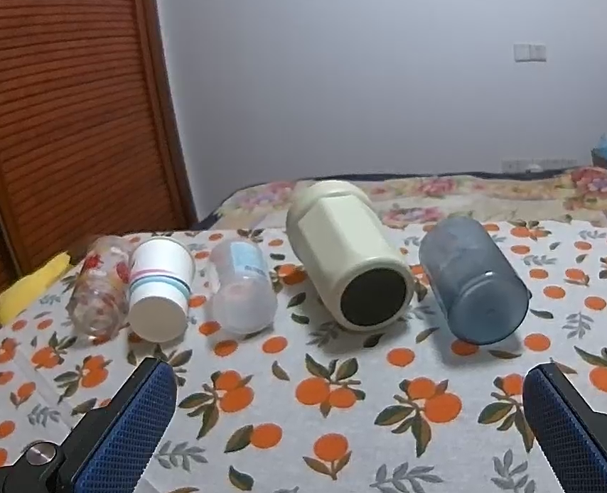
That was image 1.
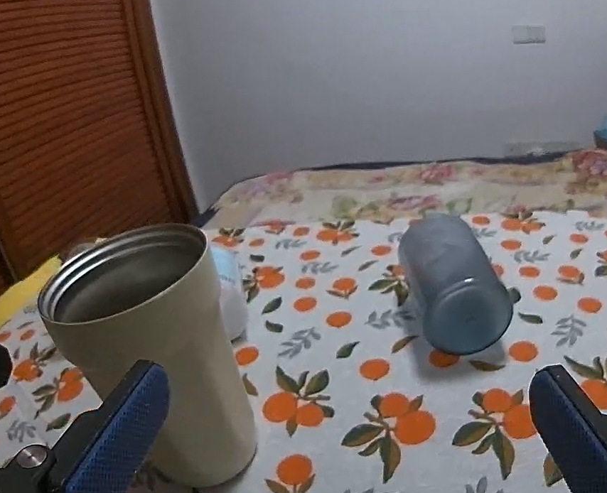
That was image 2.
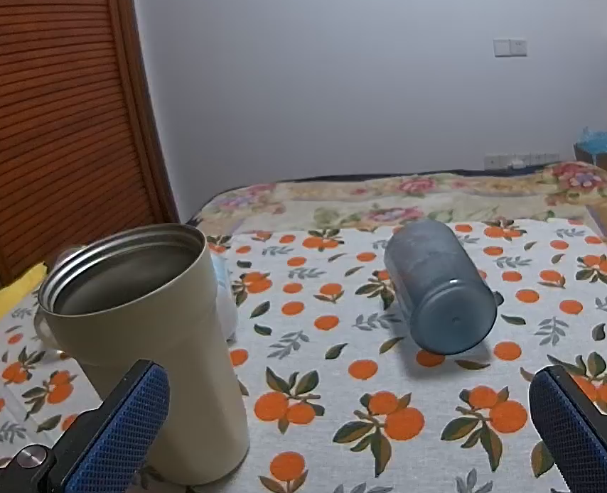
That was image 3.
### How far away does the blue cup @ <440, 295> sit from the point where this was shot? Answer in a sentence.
From the lens, the blue cup @ <440, 295> is about 27.4 cm away.

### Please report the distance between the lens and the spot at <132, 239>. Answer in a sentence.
Seen from the camera, the spot at <132, 239> lies at a depth of 23.6 cm.

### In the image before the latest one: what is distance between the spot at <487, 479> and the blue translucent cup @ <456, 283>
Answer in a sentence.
The vector from the spot at <487, 479> to the blue translucent cup @ <456, 283> has a length of 12.4 cm.

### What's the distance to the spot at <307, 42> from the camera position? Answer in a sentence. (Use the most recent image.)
The z-distance from the camera to the spot at <307, 42> is 211.9 cm.

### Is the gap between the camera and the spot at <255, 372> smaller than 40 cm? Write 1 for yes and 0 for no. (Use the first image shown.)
1

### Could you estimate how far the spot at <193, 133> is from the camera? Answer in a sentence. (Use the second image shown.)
Measured from the camera, the spot at <193, 133> is 253.7 cm away.

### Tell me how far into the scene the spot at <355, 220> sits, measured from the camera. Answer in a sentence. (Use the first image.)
The estimated depth of the spot at <355, 220> from the camera is 36.3 cm.

